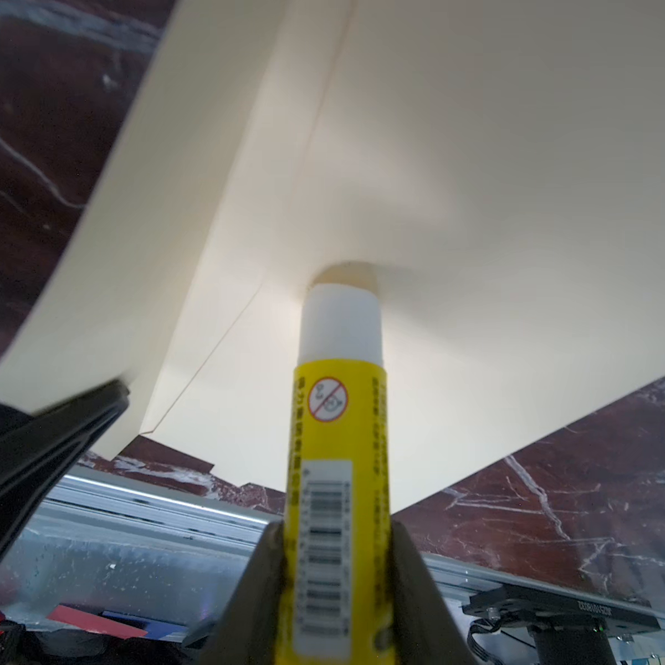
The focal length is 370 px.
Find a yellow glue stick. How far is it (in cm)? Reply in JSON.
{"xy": [336, 605], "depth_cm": 7.0}
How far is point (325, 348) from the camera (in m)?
0.09
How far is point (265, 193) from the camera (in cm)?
9.2
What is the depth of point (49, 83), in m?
0.08
